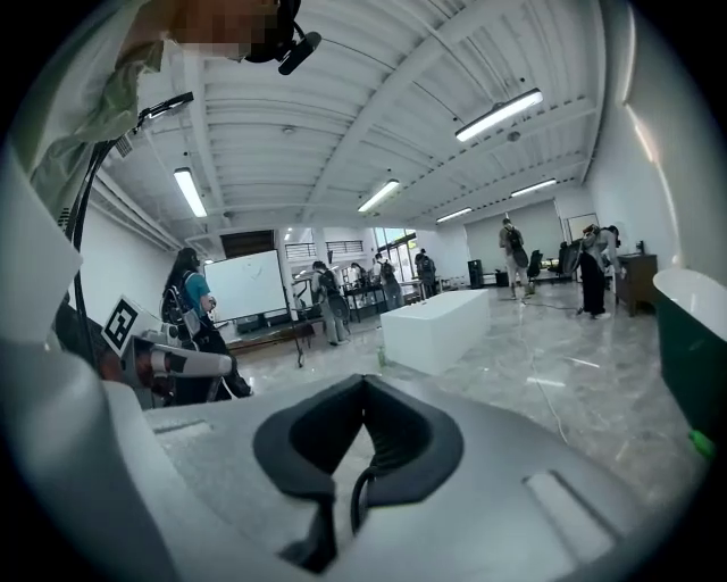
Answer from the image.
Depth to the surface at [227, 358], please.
Approximately 0.17 m.
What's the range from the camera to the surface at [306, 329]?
Approximately 3.86 m.
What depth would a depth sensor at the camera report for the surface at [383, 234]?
Approximately 5.09 m.
